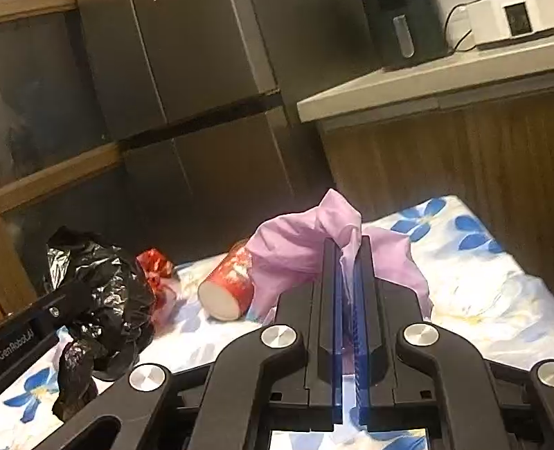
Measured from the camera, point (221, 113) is 40.8 in away.
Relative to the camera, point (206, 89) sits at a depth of 40.5 in.
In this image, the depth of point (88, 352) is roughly 7.9 in.
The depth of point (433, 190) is 37.1 in.
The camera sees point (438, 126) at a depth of 34.0 in.
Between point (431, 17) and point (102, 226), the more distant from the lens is point (102, 226).
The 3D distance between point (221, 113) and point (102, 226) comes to 27.7 in.
